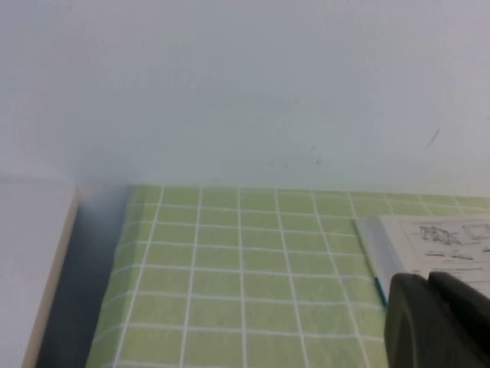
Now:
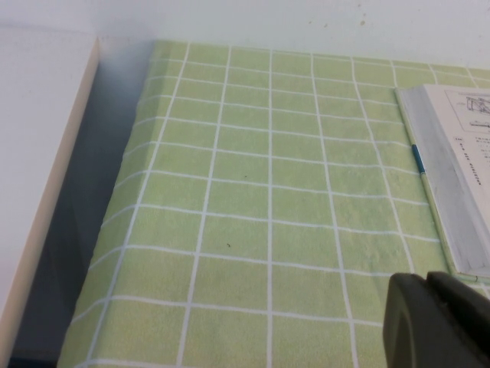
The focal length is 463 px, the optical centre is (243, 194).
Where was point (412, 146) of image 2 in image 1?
[374, 278]
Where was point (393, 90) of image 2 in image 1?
[353, 221]
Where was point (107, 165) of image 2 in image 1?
[83, 302]
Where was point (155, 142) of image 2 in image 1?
[131, 293]
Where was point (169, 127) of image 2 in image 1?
[145, 275]
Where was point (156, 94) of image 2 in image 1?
[132, 241]
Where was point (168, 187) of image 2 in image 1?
[143, 341]
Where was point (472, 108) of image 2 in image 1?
[425, 237]
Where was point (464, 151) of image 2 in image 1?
hidden
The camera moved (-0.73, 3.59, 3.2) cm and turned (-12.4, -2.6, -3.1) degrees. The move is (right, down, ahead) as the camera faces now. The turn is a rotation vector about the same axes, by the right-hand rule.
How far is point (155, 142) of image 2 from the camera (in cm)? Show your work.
Same point in image 1: (131, 293)
Lens distortion: small
Corrected for the turn = (131, 293) rotated by (12.4, 2.6, 3.1) degrees = (153, 185)
Parallax in y = 185 − 142 = 43 px
Pixels from centre = 185 − 194 = -9 px
Depth = (focal length × move down − pixels from centre × move ahead) / parallax = (463 × 3.59 − (-9) × 3.2) / 43 = (1662.17 − (-28.8)) / 43 = 1690.97 / 43 = 39.3 cm
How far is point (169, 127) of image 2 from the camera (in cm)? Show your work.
Same point in image 1: (145, 275)
Lens distortion: small
Corrected for the turn = (145, 275) rotated by (12.4, 2.6, 3.1) degrees = (166, 169)
Parallax in y = 169 − 127 = 42 px
Pixels from centre = 169 − 194 = -25 px
Depth = (focal length × move down − pixels from centre × move ahead) / parallax = (463 × 3.59 − (-25) × 3.2) / 42 = (1662.17 − (-80)) / 42 = 1742.17 / 42 = 41.5 cm
